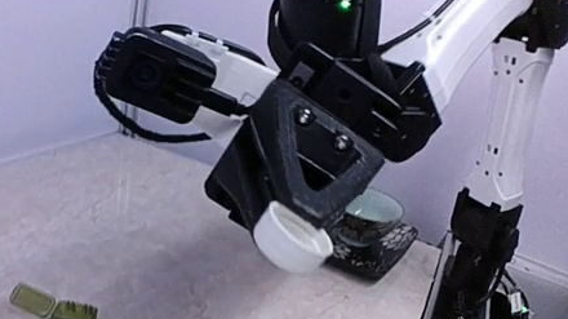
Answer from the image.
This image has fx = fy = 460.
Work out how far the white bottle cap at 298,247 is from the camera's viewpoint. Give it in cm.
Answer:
14.7 cm
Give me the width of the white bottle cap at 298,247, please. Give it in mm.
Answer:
18 mm
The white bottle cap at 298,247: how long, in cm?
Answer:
2.6 cm
